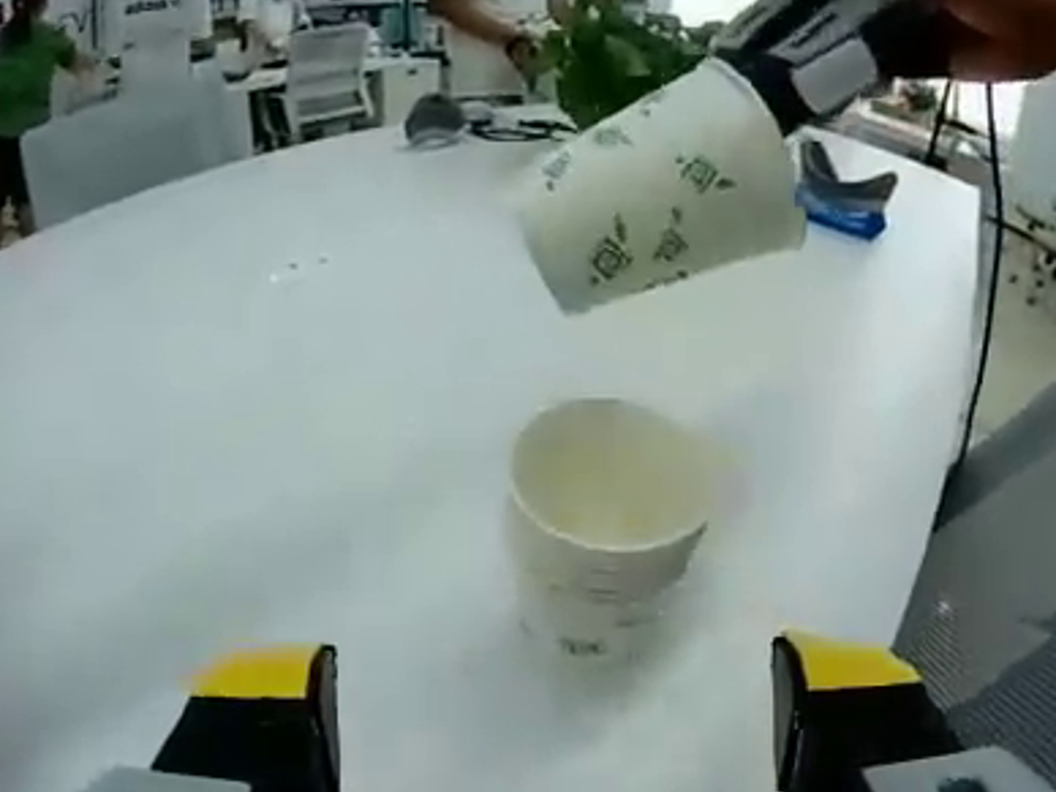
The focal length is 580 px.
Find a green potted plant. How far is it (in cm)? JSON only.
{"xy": [602, 61], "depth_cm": 74.5}
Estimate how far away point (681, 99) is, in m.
0.16
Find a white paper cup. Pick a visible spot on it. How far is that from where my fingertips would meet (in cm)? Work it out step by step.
Where the fingertips would meet: at (534, 601), depth ≈ 12.4 cm
White paper cup: at (608, 477), depth ≈ 20.4 cm
Forward = object depth − fingertip depth = 20.4 − 12.4 = 8.0 cm
Right of the fingertips ≈ 2.5 cm
Down from the fingertips ≈ -1.5 cm
Distance = √(forward² + right² + down²) = √(8.0² + 2.5² + (-1.5)²) = 8.5 cm
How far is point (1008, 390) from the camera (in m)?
1.91
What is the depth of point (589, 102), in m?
0.83
